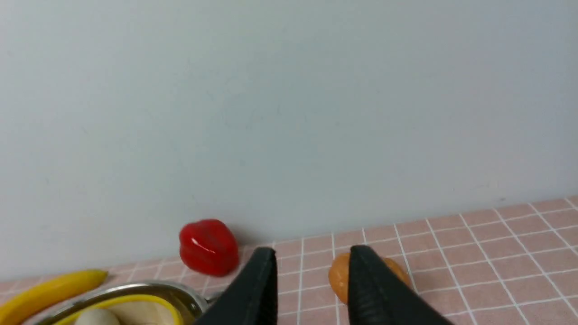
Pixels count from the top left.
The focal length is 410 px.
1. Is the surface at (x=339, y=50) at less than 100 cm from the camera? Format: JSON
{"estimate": true}
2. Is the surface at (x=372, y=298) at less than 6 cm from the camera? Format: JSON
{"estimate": false}
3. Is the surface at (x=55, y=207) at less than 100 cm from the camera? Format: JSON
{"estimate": true}
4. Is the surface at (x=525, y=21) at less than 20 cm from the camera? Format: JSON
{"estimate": false}
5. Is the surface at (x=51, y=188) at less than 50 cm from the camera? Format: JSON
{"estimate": false}
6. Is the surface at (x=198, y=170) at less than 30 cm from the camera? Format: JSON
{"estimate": false}
